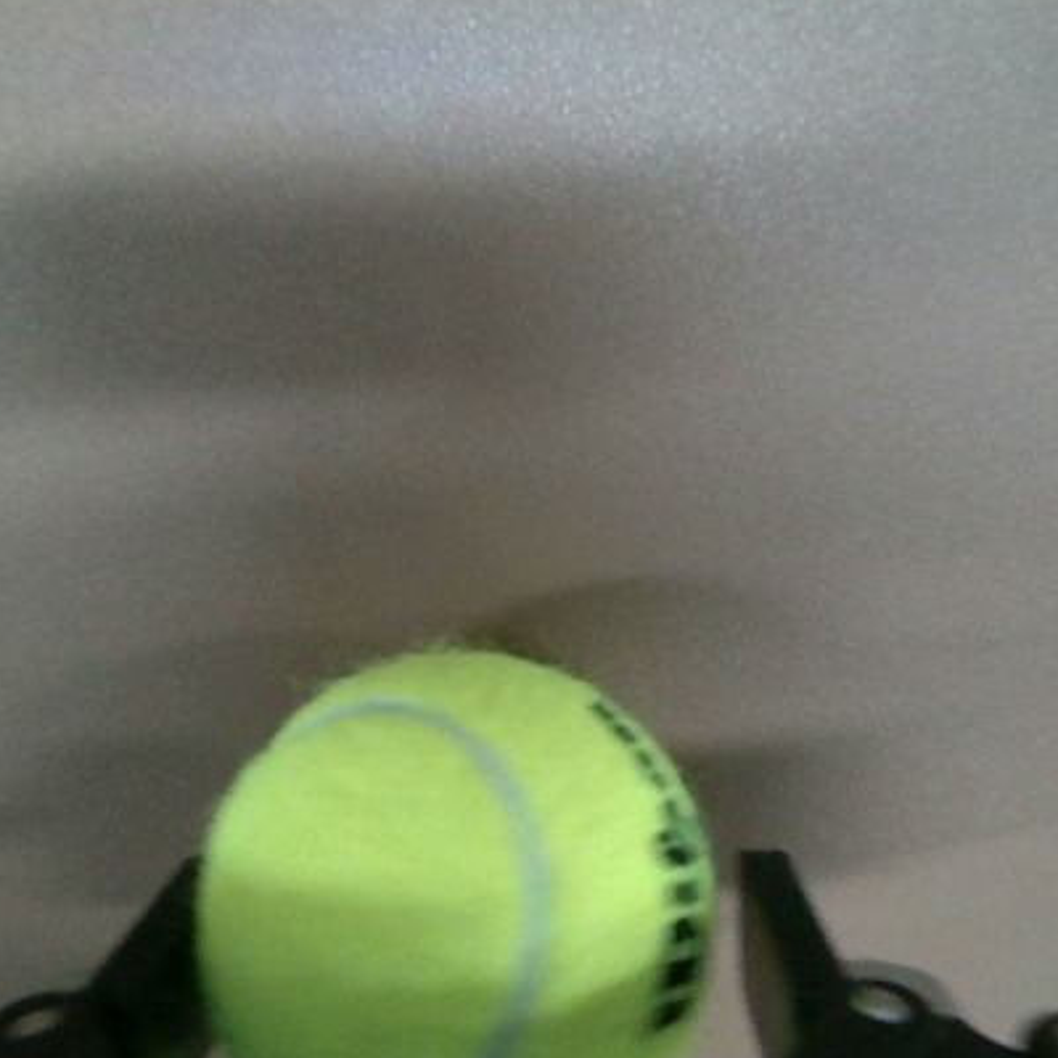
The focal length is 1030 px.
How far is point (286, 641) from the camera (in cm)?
15.7
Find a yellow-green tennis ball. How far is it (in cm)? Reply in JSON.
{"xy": [458, 884], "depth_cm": 11.0}
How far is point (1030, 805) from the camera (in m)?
0.172
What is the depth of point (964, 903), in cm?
17.7
